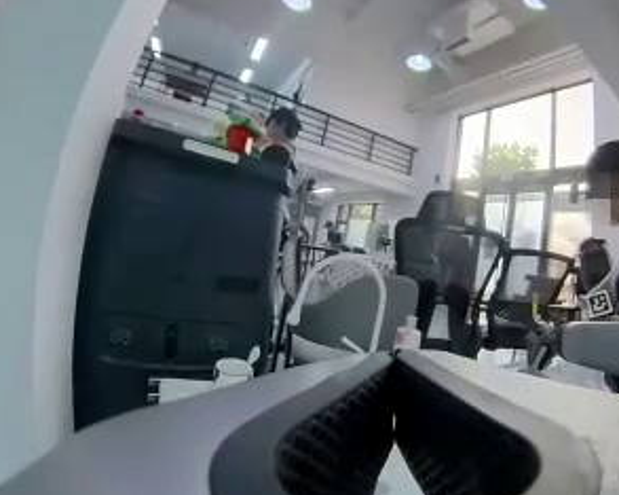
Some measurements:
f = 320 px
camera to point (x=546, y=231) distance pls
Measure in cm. About 446.0 cm.
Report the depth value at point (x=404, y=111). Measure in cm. About 673.2 cm.
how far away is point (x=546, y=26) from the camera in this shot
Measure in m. About 3.573 m.
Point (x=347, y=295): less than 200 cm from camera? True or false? True.
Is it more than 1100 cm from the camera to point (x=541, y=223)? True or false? False.
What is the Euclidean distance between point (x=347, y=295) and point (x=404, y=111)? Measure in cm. About 691.8 cm.
